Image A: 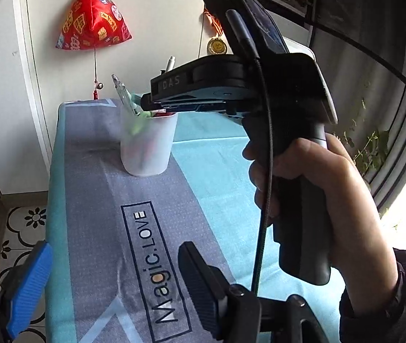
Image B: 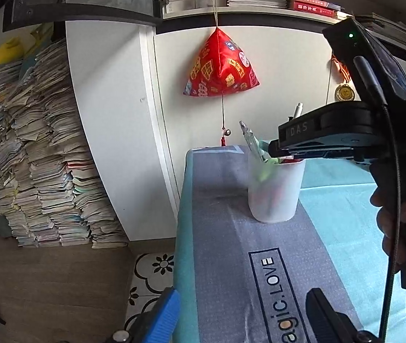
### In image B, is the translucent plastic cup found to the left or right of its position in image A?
right

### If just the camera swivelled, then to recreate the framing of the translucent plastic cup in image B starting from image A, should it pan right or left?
left

